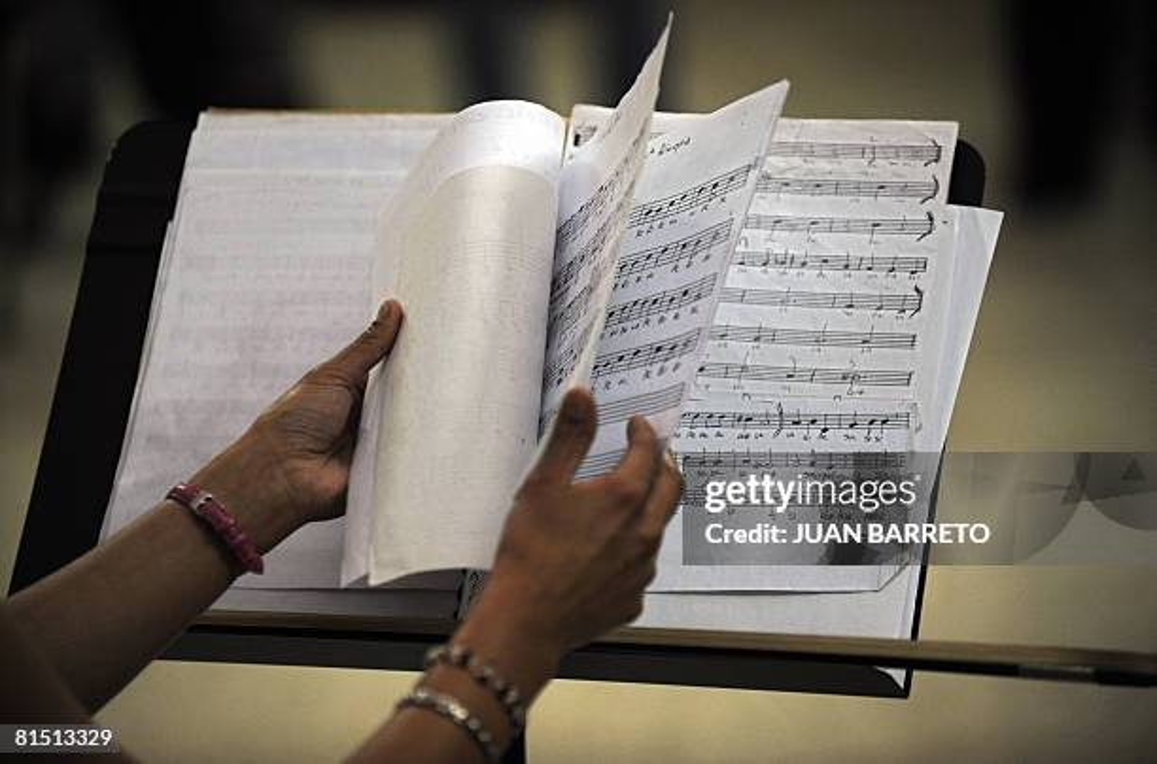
the turning page at [670, 267] camera depth: 1.38 m.
closer one (the bracelet at [483, 679], the sheet music at [460, 341]): The bracelet.
the pink beaded bracelet at [218, 522] camera depth: 1.36 m.
range to the surface at [167, 447]: 1.49 m.
line length the open book of sheet music at [545, 305] to the bracelet at [483, 679]: 0.29 m.
camera-nearest of the open book of sheet music at [545, 305] and the surface at [259, 125]: The open book of sheet music at [545, 305].
